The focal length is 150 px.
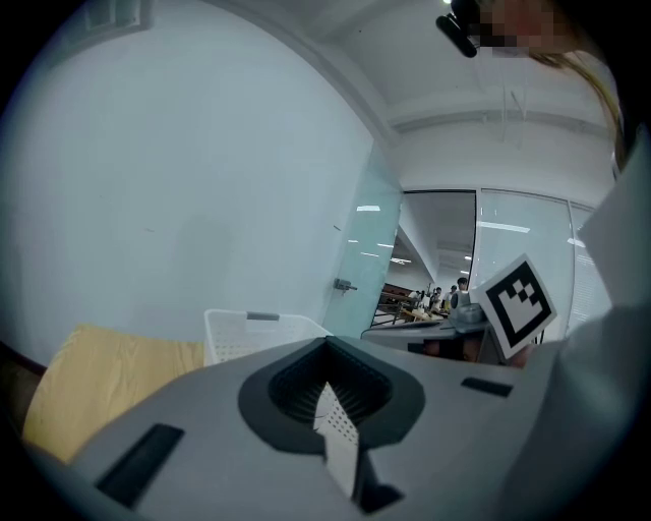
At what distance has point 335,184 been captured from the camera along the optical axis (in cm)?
105.4

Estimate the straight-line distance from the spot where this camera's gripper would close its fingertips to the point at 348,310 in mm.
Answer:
1310

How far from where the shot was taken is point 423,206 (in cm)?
256.2

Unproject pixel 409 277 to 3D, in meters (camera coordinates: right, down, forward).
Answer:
(2.663, 0.521, 4.437)

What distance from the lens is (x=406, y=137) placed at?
184.4 centimetres

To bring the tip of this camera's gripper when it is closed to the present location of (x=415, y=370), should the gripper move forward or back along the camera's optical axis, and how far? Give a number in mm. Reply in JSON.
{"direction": "back", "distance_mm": 55}

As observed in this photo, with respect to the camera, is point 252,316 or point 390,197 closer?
point 252,316

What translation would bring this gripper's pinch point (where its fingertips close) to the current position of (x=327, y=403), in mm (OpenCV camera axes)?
(-2, 257, 152)

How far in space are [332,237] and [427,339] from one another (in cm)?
104.1

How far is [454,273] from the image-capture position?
421.9 cm

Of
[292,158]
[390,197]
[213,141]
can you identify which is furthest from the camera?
[390,197]

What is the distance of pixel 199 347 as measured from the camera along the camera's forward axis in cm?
36.7

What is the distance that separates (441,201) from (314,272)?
275.4cm

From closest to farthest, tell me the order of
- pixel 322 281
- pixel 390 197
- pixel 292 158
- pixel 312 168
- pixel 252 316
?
pixel 252 316
pixel 292 158
pixel 312 168
pixel 322 281
pixel 390 197

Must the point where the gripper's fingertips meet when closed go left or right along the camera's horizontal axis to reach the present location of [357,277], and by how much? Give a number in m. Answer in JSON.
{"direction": "right", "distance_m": 0.292}

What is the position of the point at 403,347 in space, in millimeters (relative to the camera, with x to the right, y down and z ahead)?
(75, 83, 126)

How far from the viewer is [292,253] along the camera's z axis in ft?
3.039

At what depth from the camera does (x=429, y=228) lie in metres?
3.136

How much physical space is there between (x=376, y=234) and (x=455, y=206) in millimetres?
2110

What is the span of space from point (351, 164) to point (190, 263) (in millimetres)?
1277

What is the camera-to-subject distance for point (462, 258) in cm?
393.7

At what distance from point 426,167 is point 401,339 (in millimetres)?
2350

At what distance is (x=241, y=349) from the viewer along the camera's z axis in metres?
0.286

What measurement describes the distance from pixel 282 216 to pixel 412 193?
1.756 metres

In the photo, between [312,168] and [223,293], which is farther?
[312,168]

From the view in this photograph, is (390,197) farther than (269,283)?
Yes

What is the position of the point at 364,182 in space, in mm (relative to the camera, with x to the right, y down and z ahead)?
(351, -680, 1230)
